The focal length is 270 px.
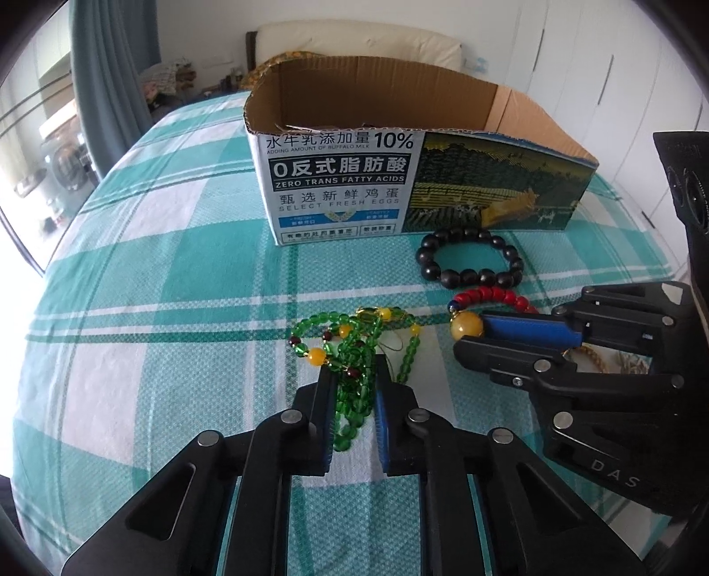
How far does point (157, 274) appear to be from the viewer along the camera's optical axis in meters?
0.159

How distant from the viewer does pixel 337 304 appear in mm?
153

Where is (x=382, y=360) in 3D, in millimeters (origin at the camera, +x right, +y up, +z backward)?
(13, -28, -114)

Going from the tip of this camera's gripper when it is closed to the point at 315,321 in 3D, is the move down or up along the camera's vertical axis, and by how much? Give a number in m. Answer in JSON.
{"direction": "up", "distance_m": 0.020}

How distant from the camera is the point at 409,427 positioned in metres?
0.075

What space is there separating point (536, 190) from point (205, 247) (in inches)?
9.84

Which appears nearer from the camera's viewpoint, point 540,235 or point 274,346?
point 274,346

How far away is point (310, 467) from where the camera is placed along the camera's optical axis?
66 mm

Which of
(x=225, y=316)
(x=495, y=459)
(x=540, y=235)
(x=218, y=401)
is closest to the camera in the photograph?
(x=495, y=459)

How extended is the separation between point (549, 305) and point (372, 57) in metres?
0.298

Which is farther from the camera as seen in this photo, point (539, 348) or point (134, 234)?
point (134, 234)

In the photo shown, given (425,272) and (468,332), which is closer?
(468,332)

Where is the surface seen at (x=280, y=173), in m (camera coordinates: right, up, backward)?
(-0.038, 0.064, -0.132)

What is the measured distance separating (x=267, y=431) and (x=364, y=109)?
32.8 cm

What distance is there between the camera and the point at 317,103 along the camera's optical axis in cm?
25.5

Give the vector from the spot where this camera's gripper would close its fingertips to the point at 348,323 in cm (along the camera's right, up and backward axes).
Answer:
(-0.2, 2.0, -0.3)

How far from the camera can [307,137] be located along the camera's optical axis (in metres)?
0.117

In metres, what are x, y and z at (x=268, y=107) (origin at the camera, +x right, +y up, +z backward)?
(-0.076, 0.170, -0.200)

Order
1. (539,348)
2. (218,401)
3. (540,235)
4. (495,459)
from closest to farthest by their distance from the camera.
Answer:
(495,459), (539,348), (218,401), (540,235)

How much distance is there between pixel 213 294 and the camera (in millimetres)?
152

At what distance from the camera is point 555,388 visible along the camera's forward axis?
0.073m

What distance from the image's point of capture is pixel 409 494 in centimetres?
9.7

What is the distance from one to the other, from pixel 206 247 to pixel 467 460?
194 mm

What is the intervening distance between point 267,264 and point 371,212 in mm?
73

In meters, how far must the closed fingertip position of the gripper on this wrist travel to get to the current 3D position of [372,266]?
0.066

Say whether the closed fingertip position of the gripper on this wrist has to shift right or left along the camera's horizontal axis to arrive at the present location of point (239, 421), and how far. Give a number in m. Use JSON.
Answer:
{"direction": "left", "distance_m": 0.053}

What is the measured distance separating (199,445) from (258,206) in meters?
0.182
